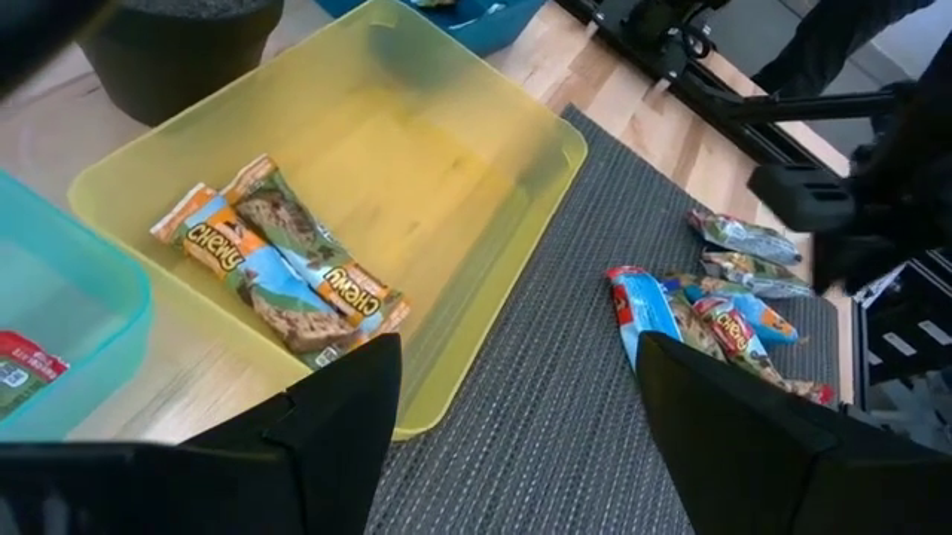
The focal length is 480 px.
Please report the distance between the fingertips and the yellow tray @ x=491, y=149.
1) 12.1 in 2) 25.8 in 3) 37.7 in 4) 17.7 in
1)
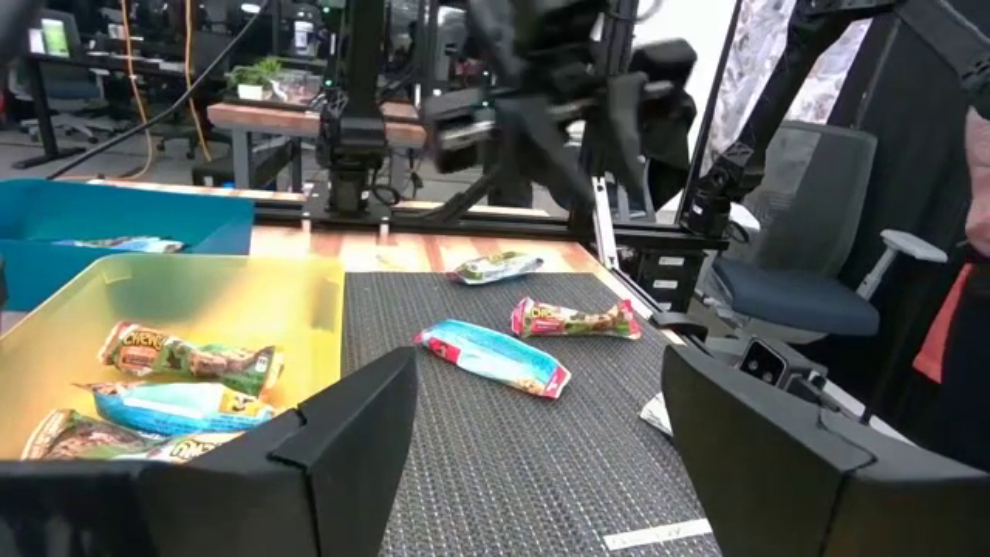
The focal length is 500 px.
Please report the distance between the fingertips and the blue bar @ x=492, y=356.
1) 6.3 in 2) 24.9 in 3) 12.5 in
3)
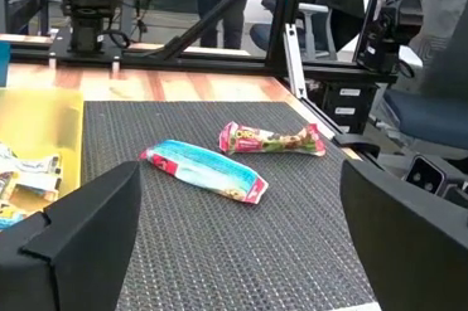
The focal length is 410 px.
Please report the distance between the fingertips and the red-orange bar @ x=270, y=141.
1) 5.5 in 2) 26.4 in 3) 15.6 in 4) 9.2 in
3)
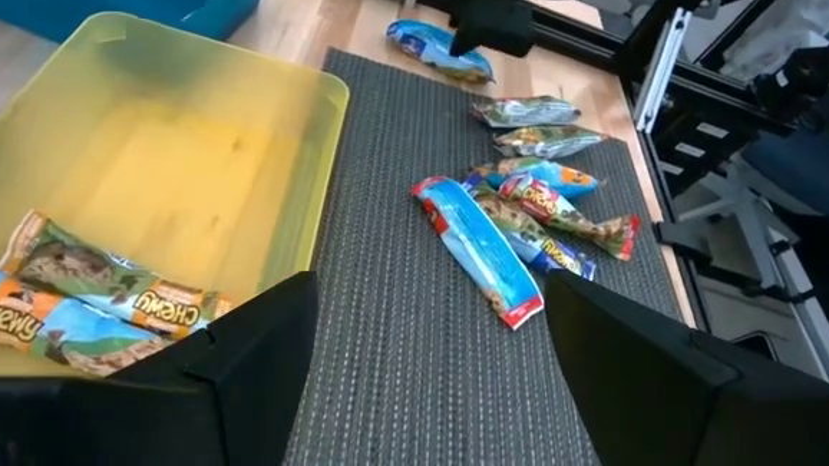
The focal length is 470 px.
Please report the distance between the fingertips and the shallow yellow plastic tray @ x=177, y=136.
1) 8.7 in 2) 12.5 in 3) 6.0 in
2)
